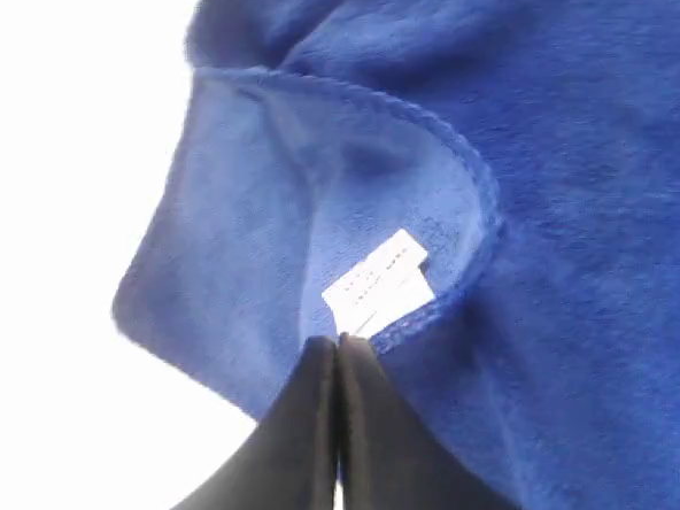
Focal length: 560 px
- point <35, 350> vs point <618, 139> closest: point <618, 139>
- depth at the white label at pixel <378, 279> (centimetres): 16.7
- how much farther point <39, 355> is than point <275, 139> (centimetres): 10.2
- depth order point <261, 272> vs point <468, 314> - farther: point <261, 272>
